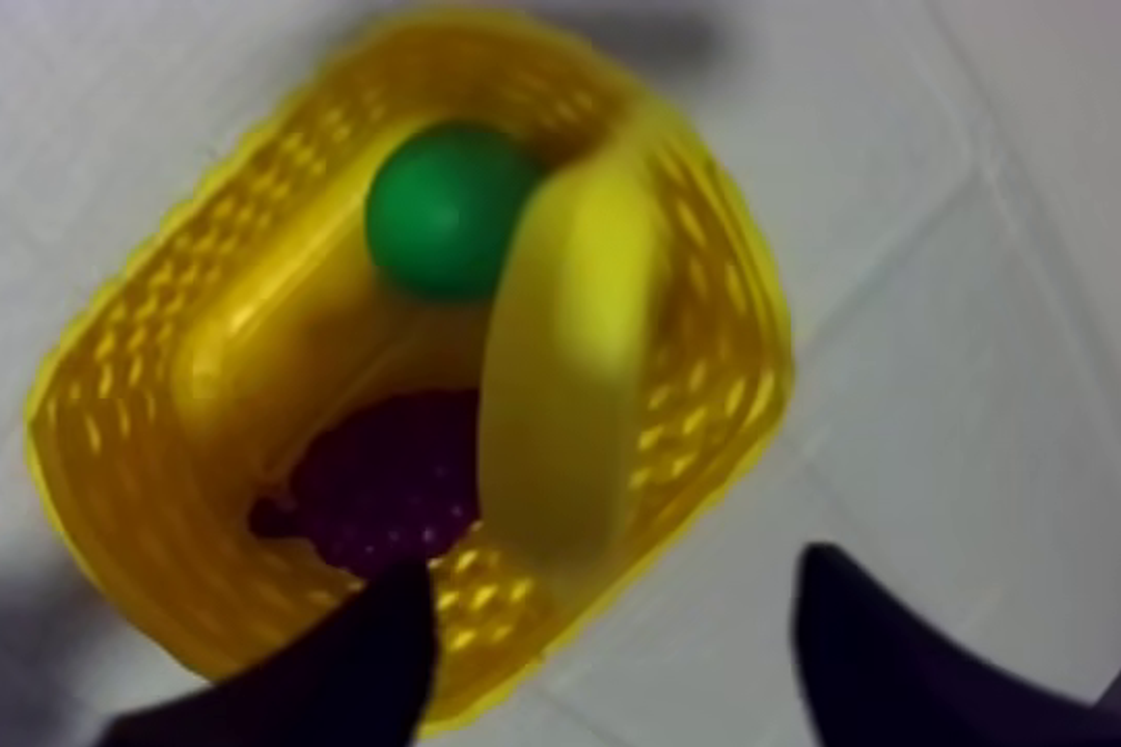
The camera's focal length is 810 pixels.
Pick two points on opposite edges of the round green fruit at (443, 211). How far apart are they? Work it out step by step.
True span ≈ 5.9 cm
Edge pixels: (409, 290), (481, 125)
Span in pixels = sqrt((481 - 409)^2 + (290 - 125)^2) = 180 px
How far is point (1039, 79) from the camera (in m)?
0.32
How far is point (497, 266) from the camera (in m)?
0.25
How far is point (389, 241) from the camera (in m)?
0.25
